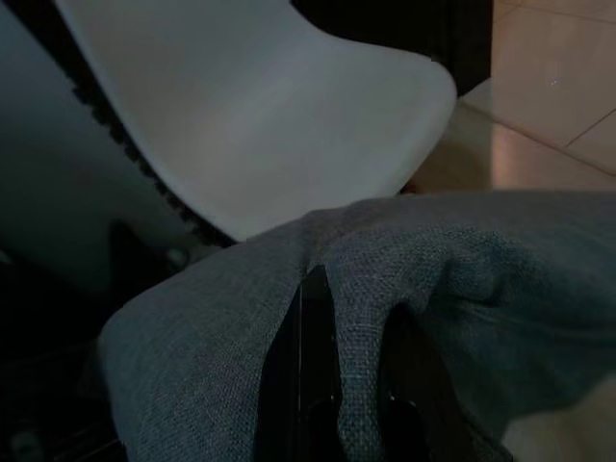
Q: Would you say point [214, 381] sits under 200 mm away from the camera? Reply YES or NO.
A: YES
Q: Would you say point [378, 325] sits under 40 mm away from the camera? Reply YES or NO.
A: NO
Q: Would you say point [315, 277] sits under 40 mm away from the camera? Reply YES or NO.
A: NO
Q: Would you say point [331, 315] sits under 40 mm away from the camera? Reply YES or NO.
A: NO
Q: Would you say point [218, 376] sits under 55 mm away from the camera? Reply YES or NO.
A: NO
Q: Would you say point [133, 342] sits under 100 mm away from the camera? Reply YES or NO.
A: NO
